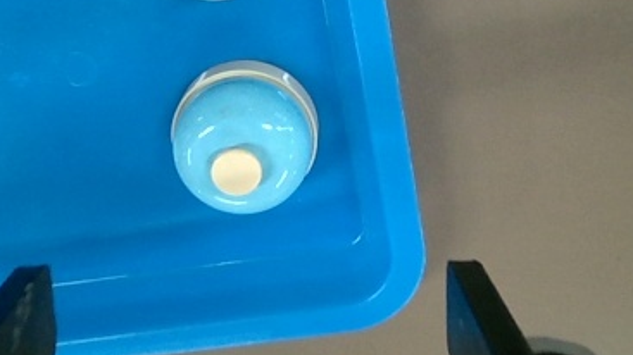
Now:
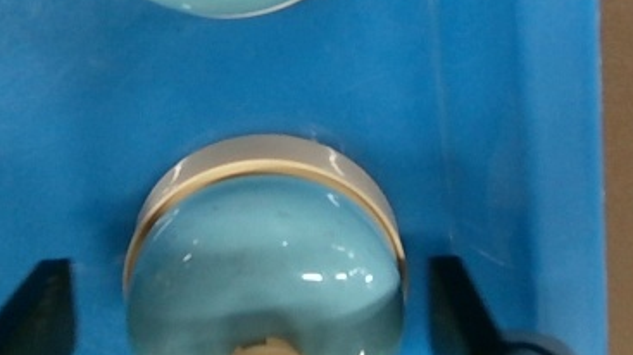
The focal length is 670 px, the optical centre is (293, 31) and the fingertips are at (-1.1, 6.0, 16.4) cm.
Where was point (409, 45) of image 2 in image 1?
[313, 13]
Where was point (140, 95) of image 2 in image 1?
[178, 40]
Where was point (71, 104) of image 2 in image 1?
[143, 46]
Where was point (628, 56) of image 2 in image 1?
[412, 11]
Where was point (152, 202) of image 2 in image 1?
[186, 92]
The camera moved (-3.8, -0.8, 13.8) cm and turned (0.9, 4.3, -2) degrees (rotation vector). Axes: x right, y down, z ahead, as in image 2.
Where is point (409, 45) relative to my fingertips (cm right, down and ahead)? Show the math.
In image 1: (313, 13)
Lens distortion: small
With the camera's turn undone = (313, 13) rotated by (-0.9, -4.3, 2) degrees = (263, 23)
Shift in x = 263 - 409 = -146 px
Pixels from centre = 263 - 293 = -30 px
Depth = (focal length × move right - pixels from centre × move ahead) / shift = (670 × (-3.8) - (-30) × 13.8) / (-146) = (-2546 - (-414)) / (-146) = -2132 / (-146) = 14.6 cm
Right of the camera = (x - centre x) × depth / focal length = (409 - 293) × 14.6 / 670 = 2.5 cm
Down from the camera = (y - centre y) × depth / focal length = (45 - 31) × 14.6 / 670 = 0.3 cm
From the fingertips = (right, down, depth) - fingertips = (2.5, 0.3, 14.6) - (-1.1, 6.0, 16.4) = (3.6, -5.7, -1.8) cm
Between the fingers? no
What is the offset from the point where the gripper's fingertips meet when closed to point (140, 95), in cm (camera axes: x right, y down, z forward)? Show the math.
In image 1: (178, 40)
Lens distortion: small
With the camera's turn undone = (178, 40) rotated by (-0.9, -4.3, 2) degrees = (125, 46)
Shift in y = 46 - 95 = -49 px
Pixels from centre = 46 - 31 = 15 px
Depth = (focal length × move down - pixels from centre × move ahead) / shift = (670 × (-0.8) - 15 × 13.8) / (-49) = (-536 - 207) / (-49) = -743 / (-49) = 15.2 cm
Right of the camera = (x - centre x) × depth / focal length = (140 - 293) × 15.2 / 670 = -3.5 cm
Down from the camera = (y - centre y) × depth / focal length = (95 - 31) × 15.2 / 670 = 1.5 cm
From the fingertips = (right, down, depth) - fingertips = (-3.5, 1.5, 15.2) - (-1.1, 6.0, 16.4) = (-2.4, -4.5, -1.2) cm
Between the fingers? no
